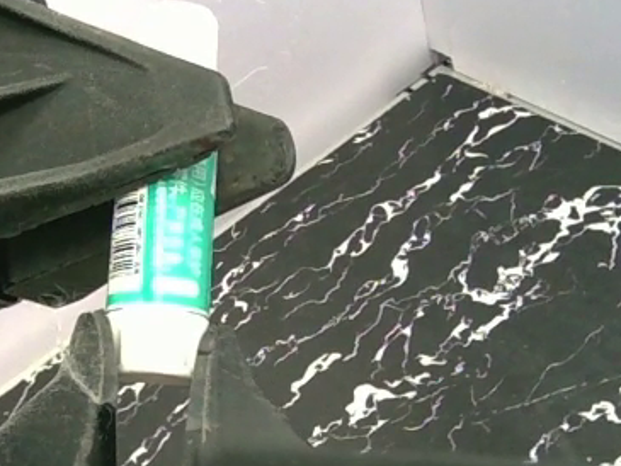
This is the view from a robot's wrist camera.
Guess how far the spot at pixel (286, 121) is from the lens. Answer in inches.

32.8 inches

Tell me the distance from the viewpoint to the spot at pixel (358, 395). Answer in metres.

0.614 metres

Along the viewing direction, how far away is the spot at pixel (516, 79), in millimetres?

825 millimetres

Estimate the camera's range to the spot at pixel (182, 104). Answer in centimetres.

12.8 centimetres

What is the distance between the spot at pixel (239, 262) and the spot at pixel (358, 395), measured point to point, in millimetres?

201 millimetres

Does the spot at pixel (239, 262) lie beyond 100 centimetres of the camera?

No

